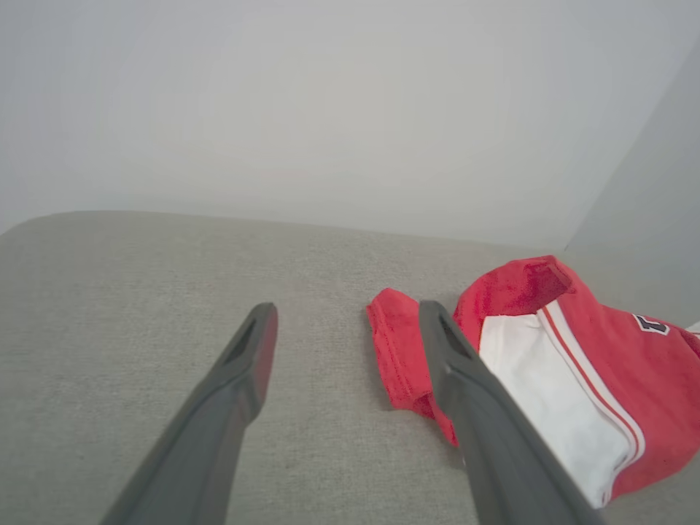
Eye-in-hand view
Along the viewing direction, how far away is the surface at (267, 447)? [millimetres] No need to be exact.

232 mm

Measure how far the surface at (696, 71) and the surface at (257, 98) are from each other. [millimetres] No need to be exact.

819 mm

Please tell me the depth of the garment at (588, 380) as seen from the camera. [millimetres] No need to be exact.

257 mm

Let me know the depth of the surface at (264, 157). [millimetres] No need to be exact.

574 mm

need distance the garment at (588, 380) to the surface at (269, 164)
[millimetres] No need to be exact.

510 mm

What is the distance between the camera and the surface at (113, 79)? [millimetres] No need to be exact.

470 mm

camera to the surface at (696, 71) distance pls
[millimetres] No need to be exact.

636 mm

